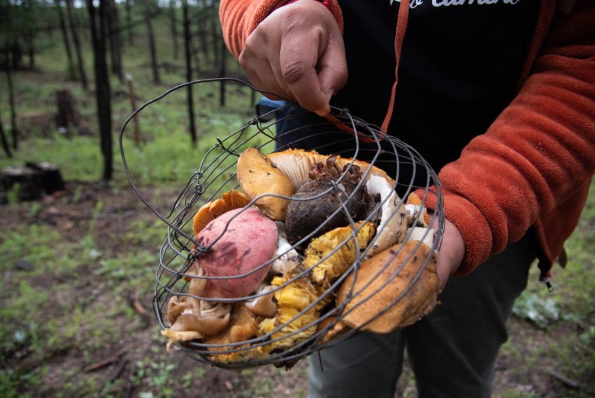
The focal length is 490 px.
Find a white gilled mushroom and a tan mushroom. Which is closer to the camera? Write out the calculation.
White gilled mushroom: pixel (388, 215), depth ≈ 41.4 cm
Tan mushroom: pixel (391, 291), depth ≈ 37.1 cm
Comparison: 37.1 < 41.4
Closer to the camera: tan mushroom
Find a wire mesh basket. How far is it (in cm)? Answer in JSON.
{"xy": [301, 259], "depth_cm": 41.5}
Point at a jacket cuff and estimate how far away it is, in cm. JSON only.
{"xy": [466, 227], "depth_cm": 43.1}
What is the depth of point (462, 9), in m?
0.512
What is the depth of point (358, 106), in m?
0.602
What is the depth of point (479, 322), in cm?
62.0
